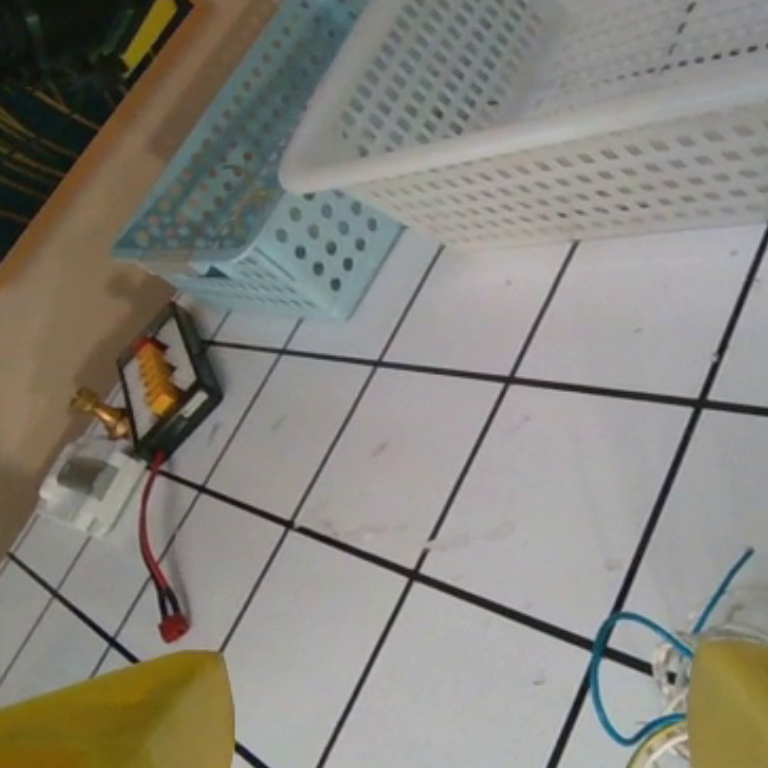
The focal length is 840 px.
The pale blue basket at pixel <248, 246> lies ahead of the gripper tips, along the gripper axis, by 0.37m.
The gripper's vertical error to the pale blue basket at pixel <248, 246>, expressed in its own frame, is 0.06m down.
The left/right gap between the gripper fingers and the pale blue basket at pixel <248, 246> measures 0.11m left.
